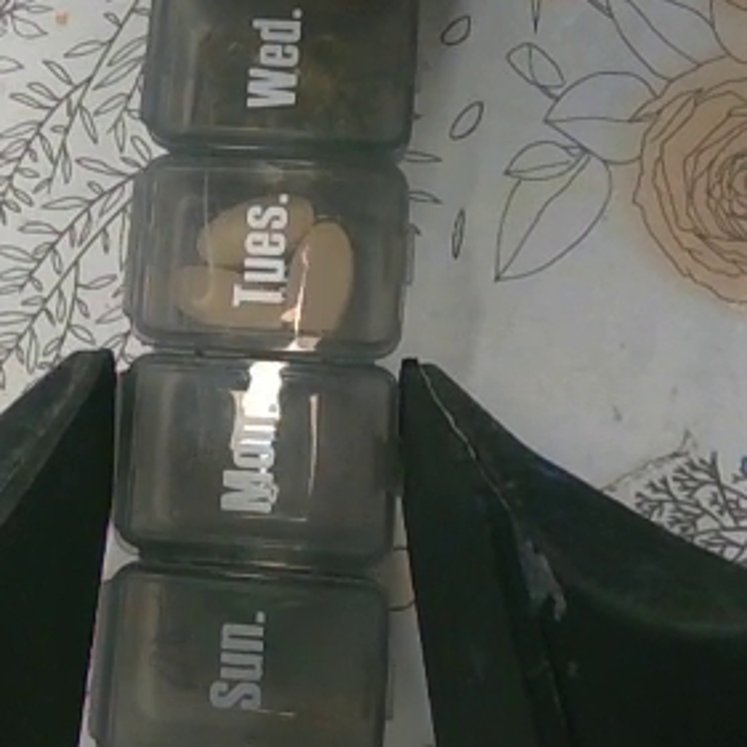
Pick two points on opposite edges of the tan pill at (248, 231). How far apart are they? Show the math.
True size ≈ 1.7 cm
Edge pixels: (197, 252), (308, 208)
Size in the image = √((308 - 197)² + (252 - 208)²) = 119 px
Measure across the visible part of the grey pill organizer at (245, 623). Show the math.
True size ≈ 3.9 cm
Edge pixels: (138, 183), (408, 205)
Size in the image = √((408 - 138)² + (205 - 183)²) = 271 px
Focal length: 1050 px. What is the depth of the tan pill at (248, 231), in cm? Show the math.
Depth = focal length · true size / size in the image = 1050 · 1.7 / 119 = 15.0 cm
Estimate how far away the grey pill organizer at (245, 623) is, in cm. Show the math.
Depth = focal length · true size / size in the image = 1050 · 3.9 / 271 = 15.1 cm
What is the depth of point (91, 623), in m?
0.128
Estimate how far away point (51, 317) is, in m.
0.172
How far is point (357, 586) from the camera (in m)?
0.140
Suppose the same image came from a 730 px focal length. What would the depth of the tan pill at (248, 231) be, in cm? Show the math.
Depth = focal length · true size / size in the image = 730 · 1.7 / 119 = 10.4 cm
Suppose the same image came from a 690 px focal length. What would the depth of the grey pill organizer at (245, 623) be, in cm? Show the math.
Depth = focal length · true size / size in the image = 690 · 3.9 / 271 = 9.9 cm
